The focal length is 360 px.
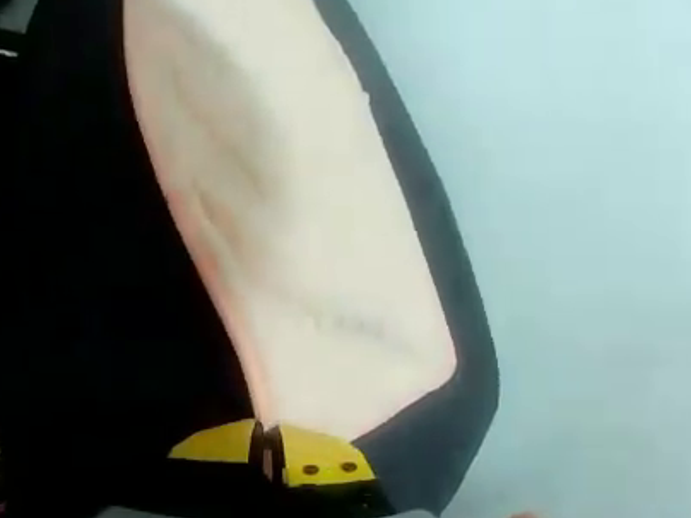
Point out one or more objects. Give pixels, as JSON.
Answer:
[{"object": "white table", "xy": [618, 190]}]

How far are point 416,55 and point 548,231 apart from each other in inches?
19.10

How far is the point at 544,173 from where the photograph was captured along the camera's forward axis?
1.954 feet

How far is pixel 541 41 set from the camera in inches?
22.76

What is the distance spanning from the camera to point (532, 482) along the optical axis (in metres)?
0.534

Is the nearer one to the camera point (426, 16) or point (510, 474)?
point (510, 474)

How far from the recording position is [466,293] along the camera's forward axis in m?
0.566

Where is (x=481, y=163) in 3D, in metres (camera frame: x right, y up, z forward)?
(0.276, 0.185, 0.669)

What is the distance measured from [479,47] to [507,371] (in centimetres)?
66.0

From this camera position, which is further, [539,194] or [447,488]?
[539,194]

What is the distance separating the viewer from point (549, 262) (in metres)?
0.585

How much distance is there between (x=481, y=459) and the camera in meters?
0.612

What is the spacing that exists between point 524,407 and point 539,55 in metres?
0.680

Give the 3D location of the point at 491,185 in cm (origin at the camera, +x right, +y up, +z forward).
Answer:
(29.0, 13.9, 65.8)

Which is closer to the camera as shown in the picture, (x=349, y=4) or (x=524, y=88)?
(x=524, y=88)

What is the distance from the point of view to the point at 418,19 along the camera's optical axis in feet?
2.396

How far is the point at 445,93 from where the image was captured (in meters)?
0.708

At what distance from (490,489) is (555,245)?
485mm
